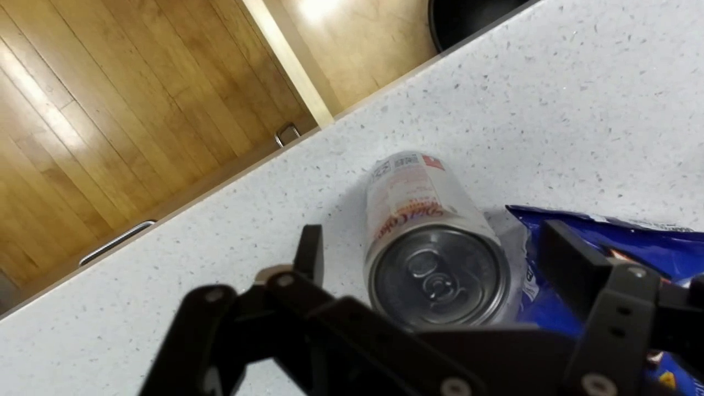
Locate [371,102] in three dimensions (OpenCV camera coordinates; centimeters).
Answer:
(1.0, -5.5, 23.1)

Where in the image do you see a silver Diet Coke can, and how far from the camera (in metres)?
(410,198), 0.173 metres

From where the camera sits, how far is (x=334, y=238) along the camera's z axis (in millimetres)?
259

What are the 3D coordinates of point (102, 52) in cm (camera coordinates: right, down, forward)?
(-66.8, -38.5, 106.7)

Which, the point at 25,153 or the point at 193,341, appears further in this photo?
the point at 25,153

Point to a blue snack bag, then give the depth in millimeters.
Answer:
[651, 239], 196 millimeters

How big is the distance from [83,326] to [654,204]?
15.31 inches

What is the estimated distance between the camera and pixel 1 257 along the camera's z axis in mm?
1288

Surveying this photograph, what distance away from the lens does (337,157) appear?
0.24m

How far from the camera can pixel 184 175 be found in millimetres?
1151

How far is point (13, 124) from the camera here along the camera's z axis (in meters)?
1.14

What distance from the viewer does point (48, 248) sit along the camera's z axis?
126.6cm

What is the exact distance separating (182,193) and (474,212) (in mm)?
989

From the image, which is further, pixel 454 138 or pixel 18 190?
pixel 18 190

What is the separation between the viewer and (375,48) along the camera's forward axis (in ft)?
1.19

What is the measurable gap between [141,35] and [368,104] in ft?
3.47

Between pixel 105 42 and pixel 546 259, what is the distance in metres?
1.24

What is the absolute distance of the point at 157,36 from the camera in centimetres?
104.7

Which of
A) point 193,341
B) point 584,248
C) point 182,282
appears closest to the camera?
point 193,341
